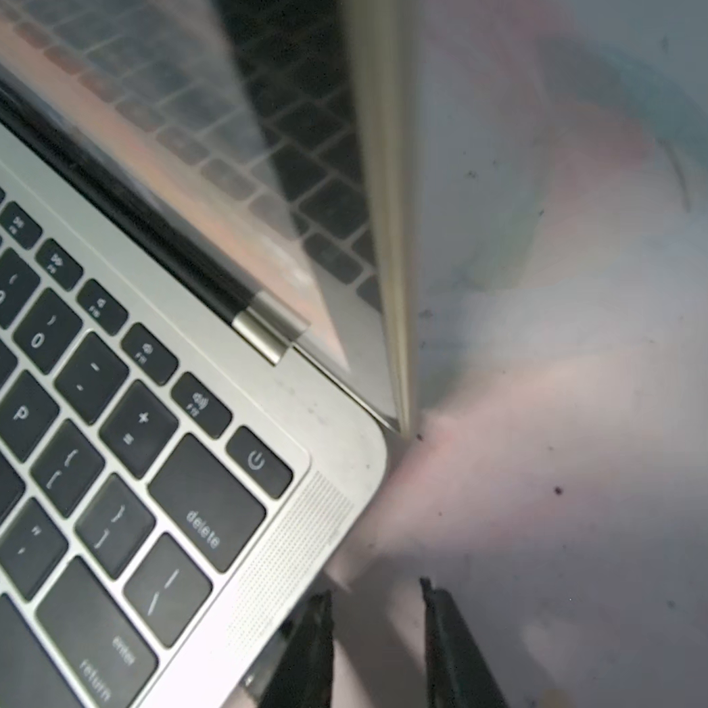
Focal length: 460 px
### Which way should you move, and how far in each direction, so you point directly at the silver laptop? Report lengths in m.
left: 0.082, up: 0.036

### I want to know how far the silver laptop is from the camera. Report lengths in m. Leave out the unit.
0.120

